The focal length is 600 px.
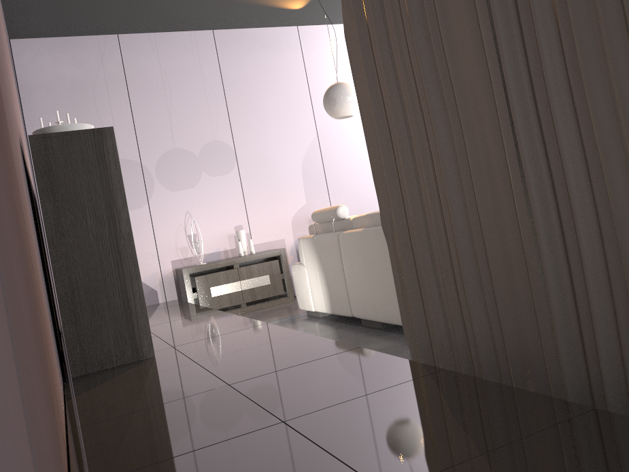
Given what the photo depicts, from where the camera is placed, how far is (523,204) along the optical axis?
153cm

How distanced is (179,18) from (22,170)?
4.11 m

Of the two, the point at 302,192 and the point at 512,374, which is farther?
the point at 302,192

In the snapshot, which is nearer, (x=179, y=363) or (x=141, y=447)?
(x=141, y=447)

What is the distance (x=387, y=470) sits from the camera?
3.73 feet

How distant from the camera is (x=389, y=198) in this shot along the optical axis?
2091mm

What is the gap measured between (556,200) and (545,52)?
1.16 ft

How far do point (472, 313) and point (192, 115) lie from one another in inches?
198

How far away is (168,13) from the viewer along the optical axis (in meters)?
5.71

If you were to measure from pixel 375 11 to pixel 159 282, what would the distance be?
4616 millimetres

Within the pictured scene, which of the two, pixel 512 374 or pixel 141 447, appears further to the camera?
pixel 512 374

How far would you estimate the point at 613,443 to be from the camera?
1.08 meters

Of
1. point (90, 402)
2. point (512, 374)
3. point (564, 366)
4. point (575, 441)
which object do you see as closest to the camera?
point (575, 441)

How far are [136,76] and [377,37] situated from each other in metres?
4.66

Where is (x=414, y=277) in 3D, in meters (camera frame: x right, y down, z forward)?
(0.34, 0.14, 2.08)

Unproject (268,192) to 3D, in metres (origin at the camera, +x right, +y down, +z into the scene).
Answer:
(-0.51, -0.48, 6.57)

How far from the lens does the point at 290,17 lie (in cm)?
647

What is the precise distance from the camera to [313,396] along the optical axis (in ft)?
5.57

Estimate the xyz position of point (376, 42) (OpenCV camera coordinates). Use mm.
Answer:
(207, -646, 1990)

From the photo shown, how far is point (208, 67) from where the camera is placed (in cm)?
637

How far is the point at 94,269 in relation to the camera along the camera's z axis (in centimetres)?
268

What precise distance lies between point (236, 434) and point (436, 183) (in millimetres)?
933

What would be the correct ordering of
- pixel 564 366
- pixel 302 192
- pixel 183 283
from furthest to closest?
pixel 302 192 > pixel 183 283 > pixel 564 366
